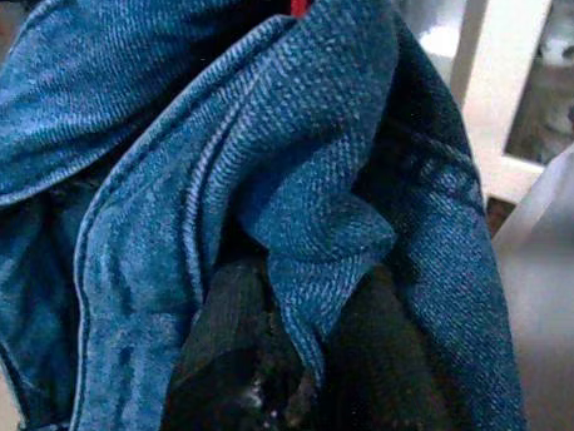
<question>Note to self: check how much farther the spot at <6, 296> is from the camera than the spot at <85, 35>. In millimetres, please. Roughly is fine.</question>
<answer>41 millimeters</answer>
<question>Can you tell if the spot at <265, 97> is more than 34 millimeters away from the camera? Write 1 for yes and 0 for no.</question>
<answer>1</answer>
<question>Distance of the spot at <479, 337> from camera < 65 millimeters? Write 1 for yes and 0 for no.</question>
<answer>0</answer>
<question>Verify: the spot at <483, 293> has smaller depth from the camera than the spot at <317, 390>. Write 1 for yes and 0 for no.</question>
<answer>0</answer>
<question>Measure the spot at <483, 293> to the spot at <287, 277>, straight line. In millimetres, please. Roughly is fine.</question>
<answer>38 millimeters</answer>
<question>What is the distance between the camera and the spot at <287, 277>, in millimetres? Roughly is fine.</question>
<answer>74 millimeters</answer>
<question>Estimate the distance that separates the spot at <479, 337> and the spot at <317, 390>. In millimetres, please. Roughly is fine.</question>
<answer>35 millimeters</answer>
